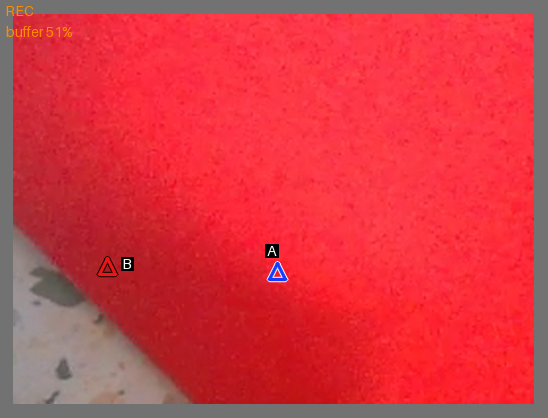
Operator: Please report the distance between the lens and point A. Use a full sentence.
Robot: Relative to the camera, point A sits at a depth of 7.4 cm.
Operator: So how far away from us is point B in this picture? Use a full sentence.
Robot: Judging by eye, point B is 7.0 cm from the camera.
